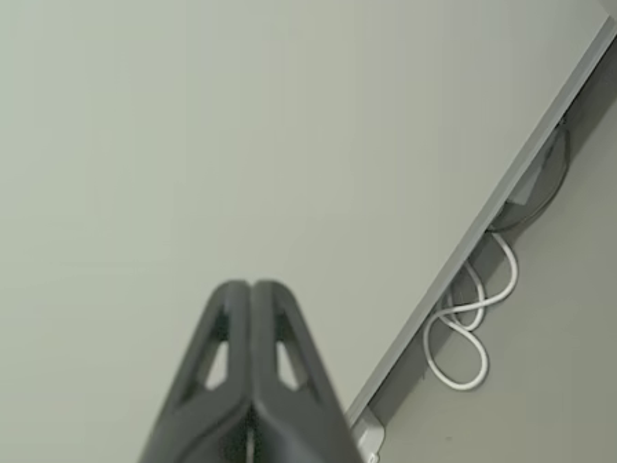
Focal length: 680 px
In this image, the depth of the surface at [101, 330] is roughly 82.4 cm.
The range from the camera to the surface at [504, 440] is 76.5 cm.
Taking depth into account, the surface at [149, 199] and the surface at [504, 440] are 48.8 cm apart.
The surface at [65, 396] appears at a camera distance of 86.1 cm.
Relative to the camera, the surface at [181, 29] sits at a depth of 67.9 cm.
